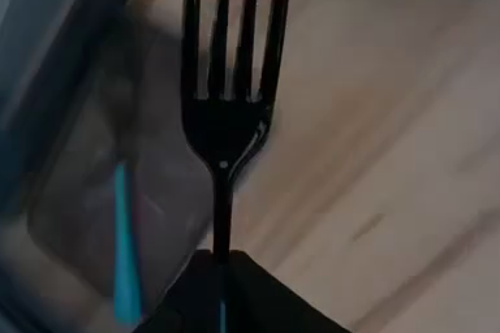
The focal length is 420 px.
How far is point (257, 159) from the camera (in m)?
0.26
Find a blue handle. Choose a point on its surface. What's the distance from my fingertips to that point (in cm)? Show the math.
Where the fingertips would meet: pixel (227, 275), depth ≈ 11.0 cm
Blue handle: pixel (126, 280), depth ≈ 29.1 cm
Forward = object depth - fingertip depth = 29.1 - 11.0 = 18.1 cm
Right of the fingertips ≈ -5.3 cm
Down from the fingertips ≈ 3.5 cm
Total distance = √(forward² + right² + down²) = √(18.1² + (-5.3)² + 3.5²) = 19.2 cm
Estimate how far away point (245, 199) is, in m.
0.26
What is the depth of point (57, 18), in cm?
25.1
